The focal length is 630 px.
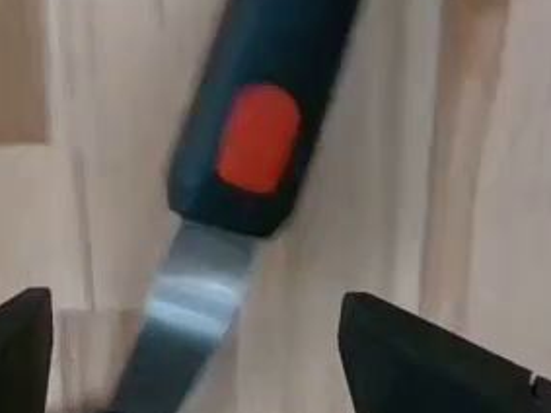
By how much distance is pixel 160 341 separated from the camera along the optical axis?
6.48 inches

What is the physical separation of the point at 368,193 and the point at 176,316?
0.065 meters

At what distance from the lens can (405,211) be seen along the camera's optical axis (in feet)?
0.625

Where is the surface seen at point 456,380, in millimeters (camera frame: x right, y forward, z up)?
(21, 79, -21)

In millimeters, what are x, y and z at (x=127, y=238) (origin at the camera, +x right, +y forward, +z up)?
(-41, 169, -9)

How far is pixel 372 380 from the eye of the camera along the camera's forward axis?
0.323 ft

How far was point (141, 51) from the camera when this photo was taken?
0.163 metres

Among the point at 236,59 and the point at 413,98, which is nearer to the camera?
the point at 236,59

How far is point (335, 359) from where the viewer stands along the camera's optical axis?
19.2 centimetres

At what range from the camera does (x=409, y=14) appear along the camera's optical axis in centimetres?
18.2

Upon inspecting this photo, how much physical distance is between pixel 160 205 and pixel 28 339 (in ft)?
0.288

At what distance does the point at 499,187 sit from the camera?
0.197 meters

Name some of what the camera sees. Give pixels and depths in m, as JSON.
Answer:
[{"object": "black spatula", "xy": [240, 82], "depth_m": 0.145}]

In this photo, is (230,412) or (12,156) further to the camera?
(230,412)

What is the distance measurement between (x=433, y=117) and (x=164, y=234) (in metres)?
0.082

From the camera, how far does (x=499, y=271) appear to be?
0.202 m

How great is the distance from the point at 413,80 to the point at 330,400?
0.095 meters

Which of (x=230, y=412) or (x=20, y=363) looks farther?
(x=230, y=412)
